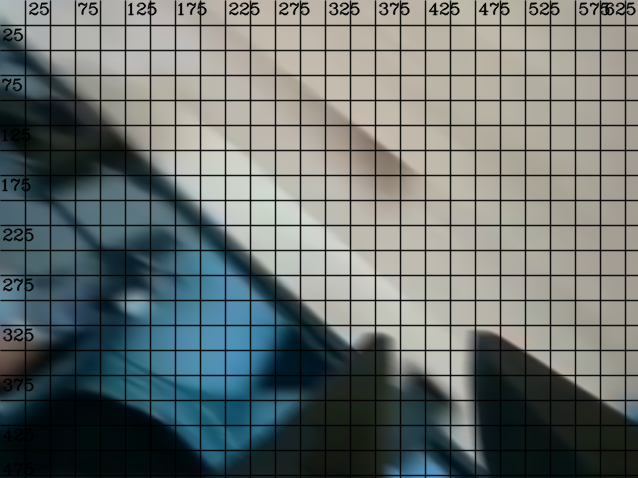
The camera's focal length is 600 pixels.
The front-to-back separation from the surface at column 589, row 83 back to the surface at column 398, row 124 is 4.7 cm.
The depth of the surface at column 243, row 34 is 23.0 cm.
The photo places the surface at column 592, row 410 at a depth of 6.9 cm.
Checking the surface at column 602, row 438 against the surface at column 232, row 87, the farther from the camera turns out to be the surface at column 232, row 87.
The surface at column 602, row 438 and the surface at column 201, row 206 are 25.4 cm apart.
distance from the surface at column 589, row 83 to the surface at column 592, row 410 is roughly 10.8 cm
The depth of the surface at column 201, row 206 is 29.8 cm.
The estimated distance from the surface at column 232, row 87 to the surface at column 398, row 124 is 8.2 cm.
